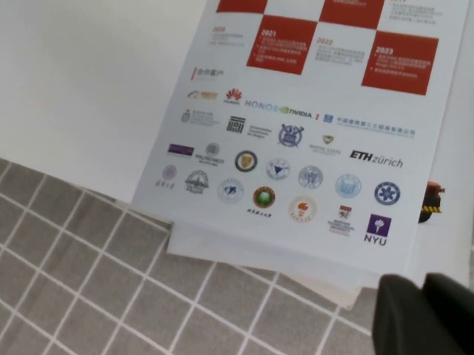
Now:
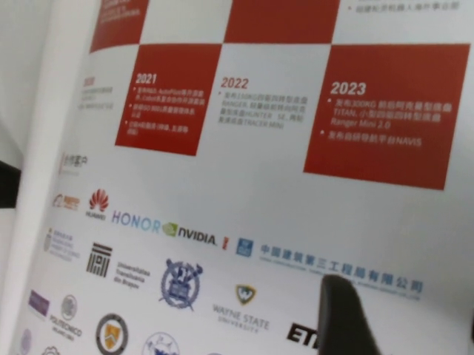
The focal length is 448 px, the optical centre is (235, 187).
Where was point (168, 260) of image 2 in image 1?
[283, 124]
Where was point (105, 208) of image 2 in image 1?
[239, 98]
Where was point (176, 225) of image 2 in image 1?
[288, 108]
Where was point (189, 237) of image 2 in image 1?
[296, 113]
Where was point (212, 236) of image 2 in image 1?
[309, 113]
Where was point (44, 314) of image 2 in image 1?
[190, 155]
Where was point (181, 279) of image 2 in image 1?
[291, 133]
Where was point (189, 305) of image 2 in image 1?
[296, 145]
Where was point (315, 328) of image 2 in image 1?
[365, 151]
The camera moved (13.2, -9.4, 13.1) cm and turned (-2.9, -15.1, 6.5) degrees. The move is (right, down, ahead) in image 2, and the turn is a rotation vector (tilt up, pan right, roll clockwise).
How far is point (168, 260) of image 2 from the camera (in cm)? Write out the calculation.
Same point in image 1: (283, 124)
Lens distortion: small
With the camera's turn undone = (283, 124) rotated by (2.9, 15.1, -6.5) degrees = (400, 83)
Disparity in x = 400 - 168 = 232 px
Pixels from centre = 400 - 235 = 165 px
Depth = (focal length * move right - pixels from centre * move ahead) / disparity = (448 * 13.2 - 165 * 13.1) / 232 = (5913.6 - 2161.5) / 232 = 3752.1 / 232 = 16.2 cm
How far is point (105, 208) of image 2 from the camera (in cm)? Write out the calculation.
Same point in image 1: (239, 98)
Lens distortion: small
With the camera's turn undone = (239, 98) rotated by (2.9, 15.1, -6.5) degrees = (349, 64)
Disparity in x = 349 - 105 = 244 px
Pixels from centre = 349 - 235 = 114 px
Depth = (focal length * move right - pixels from centre * move ahead) / disparity = (448 * 13.2 - 114 * 13.1) / 244 = (5913.6 - 1493.4) / 244 = 4420.2 / 244 = 18.1 cm
